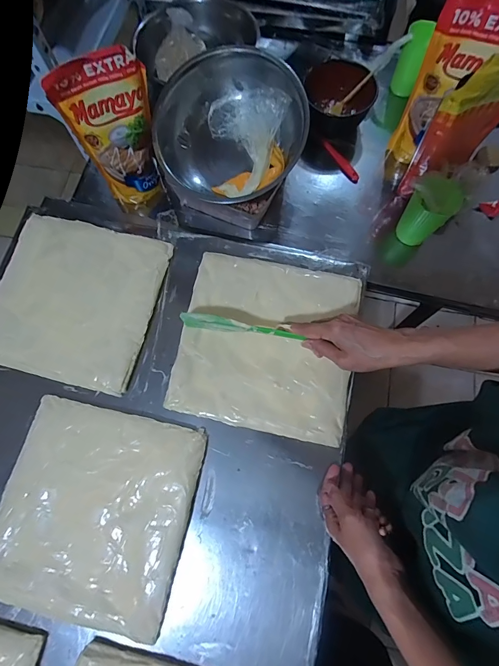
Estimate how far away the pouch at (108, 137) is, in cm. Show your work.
Opposite edges: (63, 63), (155, 199)
Actual span ≈ 28.3 cm
Span in the image = sqrt((155 - 63)^2 + (199 - 63)^2) = 164 px
Focal length ≈ 350 px
Depth = focal length * actual span / span in the image = 350 * 28.3 / 164 = 60.4 cm
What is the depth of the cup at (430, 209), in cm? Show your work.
Opposite edges: (442, 174), (409, 246)
Actual span ≈ 13.9 cm
Span in the image = sqrt((442 - 409)^2 + (246 - 174)^2) = 79 px
Depth = focal length * actual span / span in the image = 350 * 13.9 / 79 = 61.6 cm
